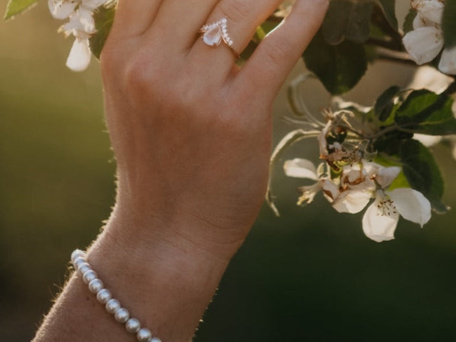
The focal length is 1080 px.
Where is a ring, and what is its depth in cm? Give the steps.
Position in the image: (217, 35)
Edges: (205, 24), (239, 56)
Size in pixels = √((239 - 205)² + (56 - 24)²) = 47 px
Real size ≈ 1.8 cm
Distance = focal length · real size / size in pixels = 1080 · 1.8 / 47 = 41.4 cm
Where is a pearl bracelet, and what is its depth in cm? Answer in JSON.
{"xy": [133, 322], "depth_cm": 42.8}
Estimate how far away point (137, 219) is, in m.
0.441
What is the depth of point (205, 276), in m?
0.443
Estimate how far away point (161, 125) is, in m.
0.428
